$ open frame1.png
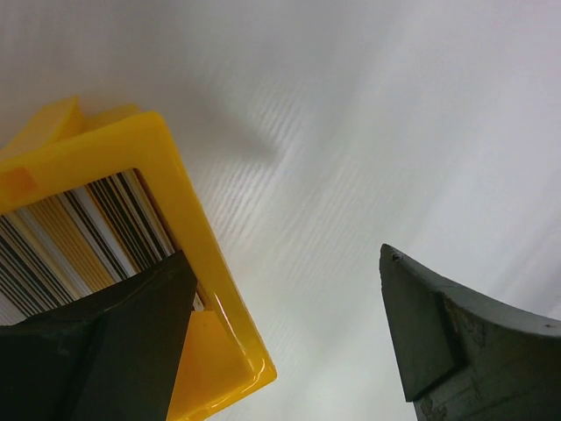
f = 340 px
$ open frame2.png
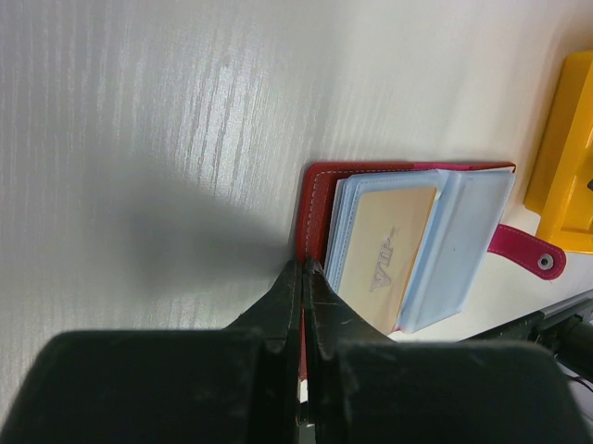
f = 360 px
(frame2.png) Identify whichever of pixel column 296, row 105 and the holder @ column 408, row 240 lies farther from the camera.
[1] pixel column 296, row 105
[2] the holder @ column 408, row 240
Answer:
[2]
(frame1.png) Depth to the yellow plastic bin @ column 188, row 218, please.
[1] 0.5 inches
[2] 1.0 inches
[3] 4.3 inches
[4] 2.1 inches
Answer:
[3]
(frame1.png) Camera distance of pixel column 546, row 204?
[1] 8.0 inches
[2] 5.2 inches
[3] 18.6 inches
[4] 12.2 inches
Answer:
[4]
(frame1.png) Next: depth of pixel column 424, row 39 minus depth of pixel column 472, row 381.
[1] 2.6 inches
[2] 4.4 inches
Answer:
[2]
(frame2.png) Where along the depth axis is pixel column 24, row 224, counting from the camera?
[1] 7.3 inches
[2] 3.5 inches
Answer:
[2]
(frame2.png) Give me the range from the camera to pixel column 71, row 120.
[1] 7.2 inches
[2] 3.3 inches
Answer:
[2]
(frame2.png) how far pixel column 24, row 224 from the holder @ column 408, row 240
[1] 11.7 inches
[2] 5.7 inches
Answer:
[2]
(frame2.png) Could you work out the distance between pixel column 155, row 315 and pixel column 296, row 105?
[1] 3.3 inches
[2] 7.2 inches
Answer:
[1]
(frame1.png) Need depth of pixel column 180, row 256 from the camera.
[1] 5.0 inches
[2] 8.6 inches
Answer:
[1]
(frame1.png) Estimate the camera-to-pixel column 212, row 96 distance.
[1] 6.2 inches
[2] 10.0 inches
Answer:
[1]
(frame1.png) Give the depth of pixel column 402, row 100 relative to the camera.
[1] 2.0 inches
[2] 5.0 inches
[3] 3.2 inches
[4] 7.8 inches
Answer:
[4]
